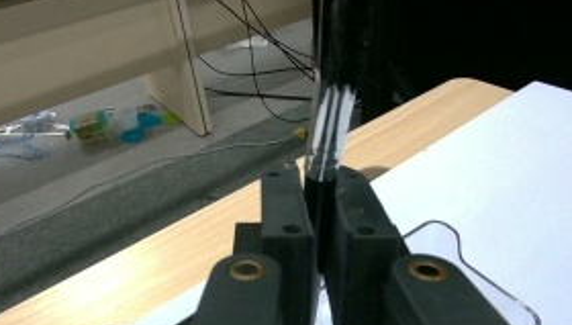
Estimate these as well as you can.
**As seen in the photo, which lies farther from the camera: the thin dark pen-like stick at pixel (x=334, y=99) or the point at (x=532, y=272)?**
point at (x=532, y=272)

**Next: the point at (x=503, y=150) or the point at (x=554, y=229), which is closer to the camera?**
point at (x=554, y=229)

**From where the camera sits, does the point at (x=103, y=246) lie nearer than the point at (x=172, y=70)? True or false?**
True.

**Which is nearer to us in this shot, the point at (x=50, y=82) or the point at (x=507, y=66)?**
point at (x=507, y=66)

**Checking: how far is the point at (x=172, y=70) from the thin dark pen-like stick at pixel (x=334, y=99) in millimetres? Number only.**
1755

